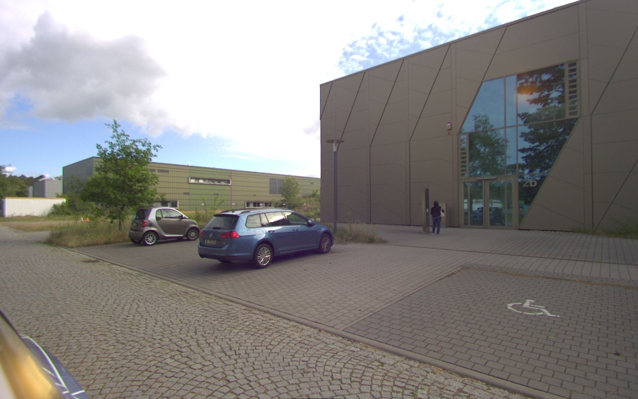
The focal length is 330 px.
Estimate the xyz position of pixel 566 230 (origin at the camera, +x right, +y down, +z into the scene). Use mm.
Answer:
(11114, 1387, 14617)

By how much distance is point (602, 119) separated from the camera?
13.8 metres

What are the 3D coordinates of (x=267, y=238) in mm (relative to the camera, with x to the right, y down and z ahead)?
(-1183, 1013, 8515)

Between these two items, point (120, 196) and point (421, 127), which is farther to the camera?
point (421, 127)

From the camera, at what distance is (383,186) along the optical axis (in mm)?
20662

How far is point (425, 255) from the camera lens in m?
9.61

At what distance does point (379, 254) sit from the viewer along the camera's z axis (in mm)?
9843

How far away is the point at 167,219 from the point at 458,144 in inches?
587

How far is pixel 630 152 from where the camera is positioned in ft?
43.6

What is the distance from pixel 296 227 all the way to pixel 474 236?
854 centimetres

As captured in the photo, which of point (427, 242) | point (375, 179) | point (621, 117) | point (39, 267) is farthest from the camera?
point (375, 179)

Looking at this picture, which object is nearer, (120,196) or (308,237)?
(308,237)

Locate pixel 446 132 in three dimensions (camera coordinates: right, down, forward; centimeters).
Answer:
(725, -350, 1814)

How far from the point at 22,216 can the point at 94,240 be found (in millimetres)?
38802

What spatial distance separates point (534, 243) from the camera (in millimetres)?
11393

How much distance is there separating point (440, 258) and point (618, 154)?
10.6 m

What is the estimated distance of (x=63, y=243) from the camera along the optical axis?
14105 millimetres

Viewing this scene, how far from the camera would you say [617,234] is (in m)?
12.7

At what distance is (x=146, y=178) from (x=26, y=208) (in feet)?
125

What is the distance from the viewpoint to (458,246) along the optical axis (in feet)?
36.9

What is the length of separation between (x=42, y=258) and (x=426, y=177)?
1745cm

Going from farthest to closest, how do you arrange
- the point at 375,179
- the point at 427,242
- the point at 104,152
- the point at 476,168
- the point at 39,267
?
the point at 476,168
the point at 375,179
the point at 104,152
the point at 427,242
the point at 39,267

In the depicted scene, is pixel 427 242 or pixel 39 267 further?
pixel 427 242
